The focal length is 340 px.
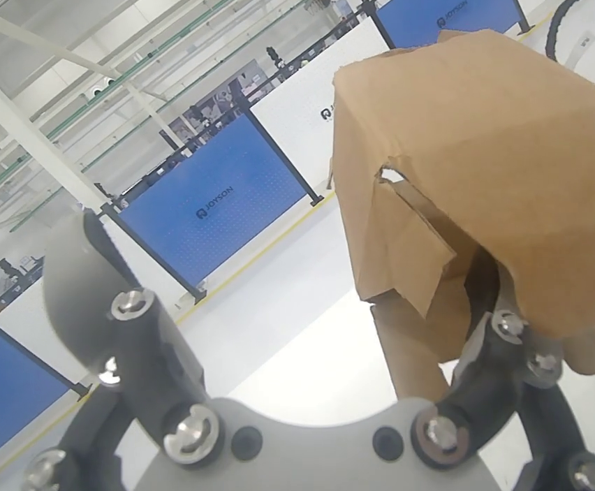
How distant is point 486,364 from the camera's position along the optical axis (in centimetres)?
7.3

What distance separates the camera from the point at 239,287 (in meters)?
3.131

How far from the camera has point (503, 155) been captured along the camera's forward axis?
8.2 cm

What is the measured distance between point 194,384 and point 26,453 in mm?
4717

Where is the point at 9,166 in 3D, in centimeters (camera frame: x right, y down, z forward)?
(-366.5, -99.1, 424.8)

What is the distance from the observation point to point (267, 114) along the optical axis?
3.028 metres

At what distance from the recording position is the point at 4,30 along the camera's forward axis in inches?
153.35

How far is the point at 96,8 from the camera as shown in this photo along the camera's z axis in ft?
14.442

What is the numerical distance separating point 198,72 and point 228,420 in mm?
6013

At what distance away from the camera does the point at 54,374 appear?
359.3cm

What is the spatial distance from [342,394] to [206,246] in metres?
3.039

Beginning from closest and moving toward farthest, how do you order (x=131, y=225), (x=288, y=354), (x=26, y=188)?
(x=288, y=354) < (x=131, y=225) < (x=26, y=188)

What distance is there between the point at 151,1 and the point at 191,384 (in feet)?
20.575

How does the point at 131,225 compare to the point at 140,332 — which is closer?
the point at 140,332

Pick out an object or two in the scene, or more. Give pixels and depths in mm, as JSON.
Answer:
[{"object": "brown corrugated carton", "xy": [489, 158], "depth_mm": 82}]

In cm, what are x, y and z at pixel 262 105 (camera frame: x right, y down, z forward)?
(-32.1, -128.4, 299.6)

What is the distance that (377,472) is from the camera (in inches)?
2.26

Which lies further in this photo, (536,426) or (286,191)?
(286,191)
